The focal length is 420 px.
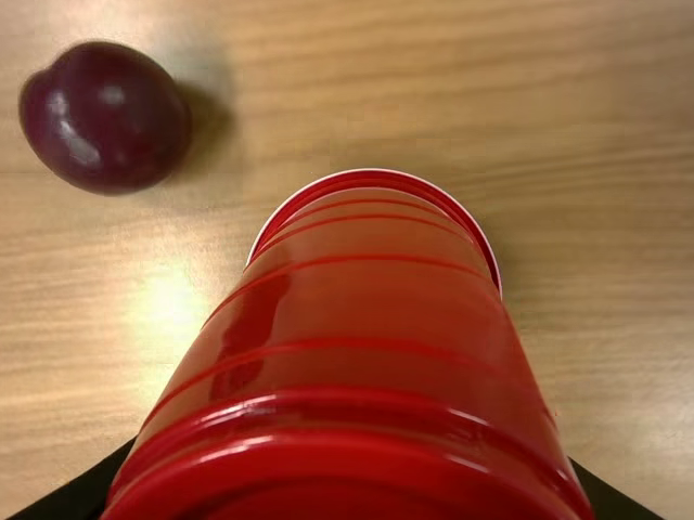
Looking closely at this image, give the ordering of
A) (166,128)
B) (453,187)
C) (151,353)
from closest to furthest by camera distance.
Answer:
(166,128)
(453,187)
(151,353)

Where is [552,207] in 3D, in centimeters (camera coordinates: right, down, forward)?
(8.6, -2.2, 16.9)

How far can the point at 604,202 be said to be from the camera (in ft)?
0.55

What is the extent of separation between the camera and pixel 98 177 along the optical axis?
147 millimetres

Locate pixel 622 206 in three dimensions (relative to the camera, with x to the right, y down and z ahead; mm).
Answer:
(113, -22, 167)

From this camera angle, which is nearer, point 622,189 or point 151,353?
point 622,189

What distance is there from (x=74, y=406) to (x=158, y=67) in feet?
0.54

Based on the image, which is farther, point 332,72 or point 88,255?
point 88,255

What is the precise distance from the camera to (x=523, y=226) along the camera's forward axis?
0.17m

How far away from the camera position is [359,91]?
168 mm

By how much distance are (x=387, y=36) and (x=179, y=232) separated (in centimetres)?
11.8

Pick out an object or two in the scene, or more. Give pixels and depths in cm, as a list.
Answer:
- dark purple ball [103, 115]: 13.5 cm

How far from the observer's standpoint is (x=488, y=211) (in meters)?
0.17

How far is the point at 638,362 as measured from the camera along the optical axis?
0.579 feet

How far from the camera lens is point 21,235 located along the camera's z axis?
0.621 feet

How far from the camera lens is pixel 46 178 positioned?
0.18 meters

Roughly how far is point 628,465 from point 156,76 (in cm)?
24.7

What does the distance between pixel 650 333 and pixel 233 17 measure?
0.21m
